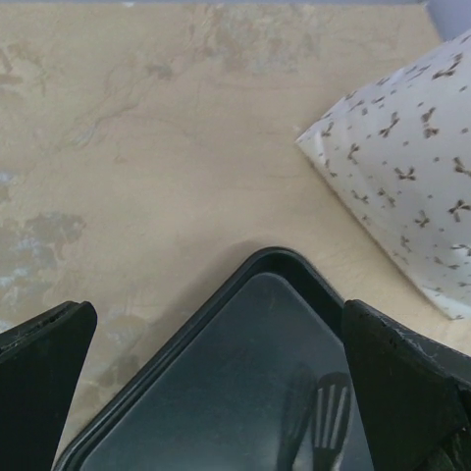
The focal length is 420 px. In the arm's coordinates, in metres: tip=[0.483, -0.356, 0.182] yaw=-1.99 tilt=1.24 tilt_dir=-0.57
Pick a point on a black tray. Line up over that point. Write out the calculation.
Black tray: pixel (190, 417)
Where the gripper would land: (130, 352)
Gap right in the image ~ 0.046 m
Gap up in the image ~ -0.041 m
Image right, in the arm's axes = (cos(yaw), sin(yaw)) = (cos(-1.99), sin(-1.99)) = (-0.407, -0.913)
Image up, in the arm's axes = (-sin(yaw), cos(yaw)) = (0.913, -0.407)
Move = gap right * image right + gap up * image up = 0.046 * (-0.407, -0.913) + (-0.041) * (0.913, -0.407) = (-0.056, -0.025) m
Goal = tip + move = (0.483, -0.356) + (-0.056, -0.025) = (0.427, -0.381) m
Distance to move = sqrt((-0.056)**2 + (-0.025)**2) = 0.061 m
Lined up before the move (within 0.02 m)? 0.061 >= 0.02, so no
